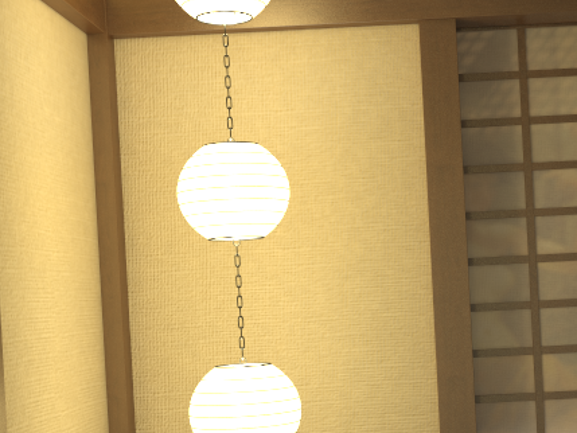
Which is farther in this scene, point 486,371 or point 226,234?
point 486,371

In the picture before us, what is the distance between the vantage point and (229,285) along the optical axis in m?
4.61

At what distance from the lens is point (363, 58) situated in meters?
4.60

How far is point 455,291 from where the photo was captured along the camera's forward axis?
14.6 feet

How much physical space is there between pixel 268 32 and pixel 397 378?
1.40 metres

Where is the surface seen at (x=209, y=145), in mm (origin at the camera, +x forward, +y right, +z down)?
(3884, -247, -221)

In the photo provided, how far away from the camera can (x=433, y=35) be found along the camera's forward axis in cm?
453

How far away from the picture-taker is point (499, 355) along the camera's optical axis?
4586 mm

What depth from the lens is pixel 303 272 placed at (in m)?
4.58

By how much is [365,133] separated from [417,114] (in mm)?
212

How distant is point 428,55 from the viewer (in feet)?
14.8

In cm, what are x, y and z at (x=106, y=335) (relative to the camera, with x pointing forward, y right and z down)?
(455, -67, 45)

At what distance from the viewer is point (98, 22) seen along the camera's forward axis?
4.54 metres

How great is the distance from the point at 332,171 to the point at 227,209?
90 centimetres

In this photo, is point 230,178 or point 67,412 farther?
point 67,412

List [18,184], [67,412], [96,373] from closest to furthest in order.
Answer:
[18,184]
[67,412]
[96,373]

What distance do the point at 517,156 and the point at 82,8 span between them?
1.69m

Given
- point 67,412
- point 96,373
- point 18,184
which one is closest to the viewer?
point 18,184

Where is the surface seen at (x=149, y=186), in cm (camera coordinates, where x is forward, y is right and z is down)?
(467, -52, -11)

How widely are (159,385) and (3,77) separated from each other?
1.43 metres

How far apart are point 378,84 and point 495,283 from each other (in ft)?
2.92

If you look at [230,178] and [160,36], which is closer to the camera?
[230,178]

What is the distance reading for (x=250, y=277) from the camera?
460cm
